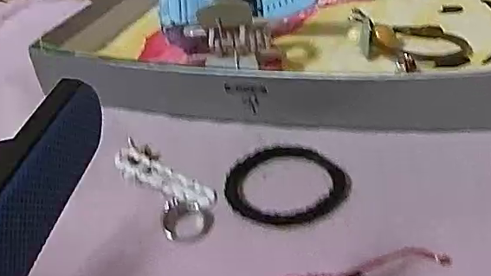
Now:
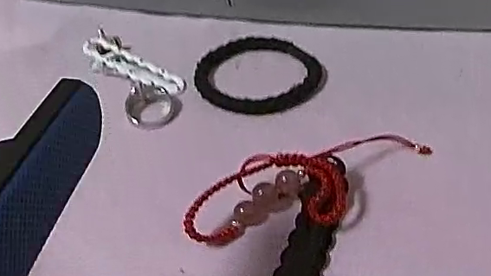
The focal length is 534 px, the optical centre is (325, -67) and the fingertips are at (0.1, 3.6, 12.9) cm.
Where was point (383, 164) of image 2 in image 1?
out of view
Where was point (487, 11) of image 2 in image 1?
out of view
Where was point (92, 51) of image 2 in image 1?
[123, 163]
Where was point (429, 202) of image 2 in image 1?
out of view
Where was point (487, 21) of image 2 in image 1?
out of view
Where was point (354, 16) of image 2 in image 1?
[376, 120]
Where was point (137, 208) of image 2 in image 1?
out of view
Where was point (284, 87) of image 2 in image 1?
[311, 199]
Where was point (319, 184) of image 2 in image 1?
out of view
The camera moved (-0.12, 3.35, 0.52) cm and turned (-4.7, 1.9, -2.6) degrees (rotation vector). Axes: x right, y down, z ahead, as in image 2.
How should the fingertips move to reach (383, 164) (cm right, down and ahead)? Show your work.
Match in image 1: out of view, so can't triangulate
Depth by eye ≈ 17.1 cm
Right of the camera ≈ 2.0 cm
Down from the camera ≈ 8.0 cm
Offset = (right, down, depth) − fingertips = (2.0, 8.0, 17.1) − (0.1, 3.6, 12.9) = (1.9, 4.4, 4.2) cm
Between the fingers? no
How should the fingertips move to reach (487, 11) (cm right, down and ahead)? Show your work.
Match in image 1: out of view, so can't triangulate
Depth by eye ≈ 24.1 cm
Right of the camera ≈ 7.6 cm
Down from the camera ≈ 3.7 cm
Offset = (right, down, depth) − fingertips = (7.6, 3.7, 24.1) − (0.1, 3.6, 12.9) = (7.5, 0.1, 11.2) cm
Between the fingers? no
